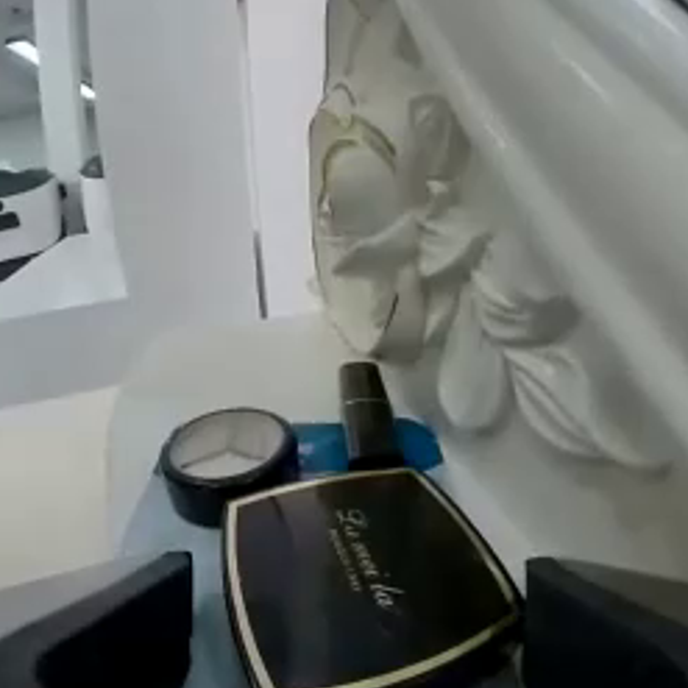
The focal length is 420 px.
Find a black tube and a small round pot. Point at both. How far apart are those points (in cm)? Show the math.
Black tube: pixel (369, 402), depth ~ 17.1 cm
Small round pot: pixel (227, 460), depth ~ 13.7 cm
Difference across the image ~ 5.3 cm
Depth difference = 17.1 - 13.7 = 3.4 cm
Total distance = sqrt(difference across the image**2 + depth difference**2) = sqrt(5.3**2 + 3.4**2) = 6.3 cm
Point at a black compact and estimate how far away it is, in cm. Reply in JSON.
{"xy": [369, 600], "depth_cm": 9.9}
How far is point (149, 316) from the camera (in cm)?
73.7
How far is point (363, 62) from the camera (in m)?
0.163
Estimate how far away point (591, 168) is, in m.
0.064
